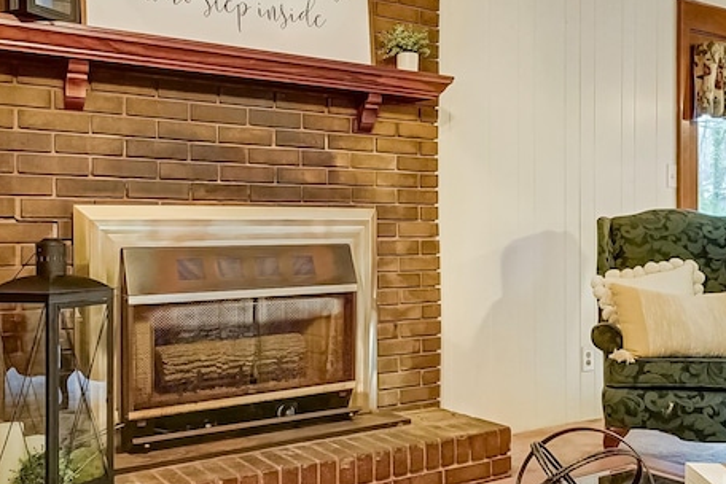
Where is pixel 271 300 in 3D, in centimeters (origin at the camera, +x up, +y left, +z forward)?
(-20, 31, 272)

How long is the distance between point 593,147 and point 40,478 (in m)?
2.81

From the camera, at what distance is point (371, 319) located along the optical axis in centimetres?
298

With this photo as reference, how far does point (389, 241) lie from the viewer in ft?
10.1

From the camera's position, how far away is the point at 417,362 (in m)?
3.13

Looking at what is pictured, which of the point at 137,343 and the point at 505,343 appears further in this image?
the point at 505,343

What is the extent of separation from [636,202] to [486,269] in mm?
1046

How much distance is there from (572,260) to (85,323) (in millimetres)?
2309

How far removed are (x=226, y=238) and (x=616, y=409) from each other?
147 centimetres

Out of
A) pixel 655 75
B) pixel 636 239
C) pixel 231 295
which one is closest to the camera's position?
pixel 231 295

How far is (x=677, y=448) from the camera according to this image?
3.22 m

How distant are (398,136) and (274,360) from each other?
39.7 inches

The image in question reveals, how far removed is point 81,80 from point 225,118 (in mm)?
502

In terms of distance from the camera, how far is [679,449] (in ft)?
10.5

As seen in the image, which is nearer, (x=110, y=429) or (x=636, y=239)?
(x=110, y=429)

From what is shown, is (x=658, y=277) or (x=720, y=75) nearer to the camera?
(x=658, y=277)

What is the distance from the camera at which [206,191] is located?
268 centimetres

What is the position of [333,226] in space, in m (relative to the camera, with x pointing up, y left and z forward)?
(0.06, 0.11, 2.93)

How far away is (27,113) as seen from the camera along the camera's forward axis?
93.2 inches

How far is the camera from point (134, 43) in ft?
7.79

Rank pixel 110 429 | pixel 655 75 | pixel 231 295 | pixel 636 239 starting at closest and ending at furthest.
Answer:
pixel 110 429
pixel 231 295
pixel 636 239
pixel 655 75

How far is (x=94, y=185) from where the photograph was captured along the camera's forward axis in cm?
247

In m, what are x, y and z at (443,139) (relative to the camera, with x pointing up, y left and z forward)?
(0.43, -0.33, 3.29)
